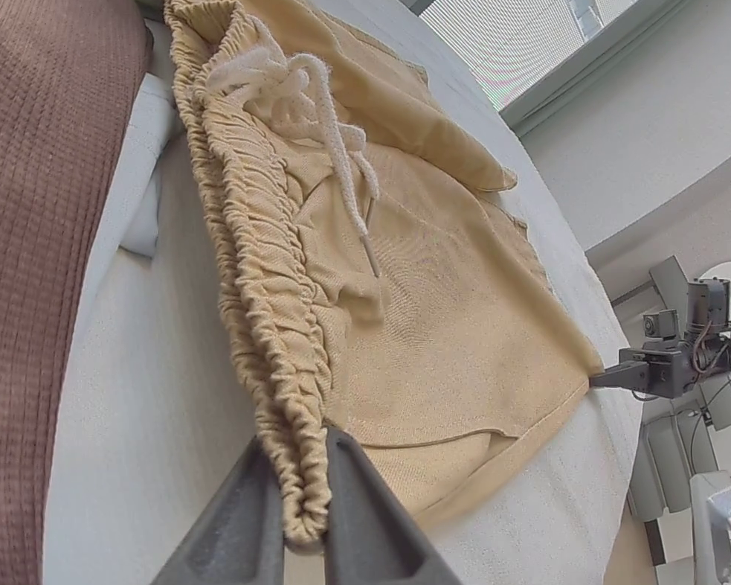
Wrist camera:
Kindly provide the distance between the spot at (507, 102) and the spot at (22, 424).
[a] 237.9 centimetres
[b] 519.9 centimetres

[a] 237.9 centimetres

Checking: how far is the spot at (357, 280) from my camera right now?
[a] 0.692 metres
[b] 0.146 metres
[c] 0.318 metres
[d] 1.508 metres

[b] 0.146 metres

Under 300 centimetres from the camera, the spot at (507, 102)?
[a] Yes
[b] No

[a] Yes

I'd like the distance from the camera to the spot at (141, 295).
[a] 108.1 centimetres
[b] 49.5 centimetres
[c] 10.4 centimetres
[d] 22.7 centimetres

[c] 10.4 centimetres

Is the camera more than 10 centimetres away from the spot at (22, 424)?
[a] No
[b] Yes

[a] No

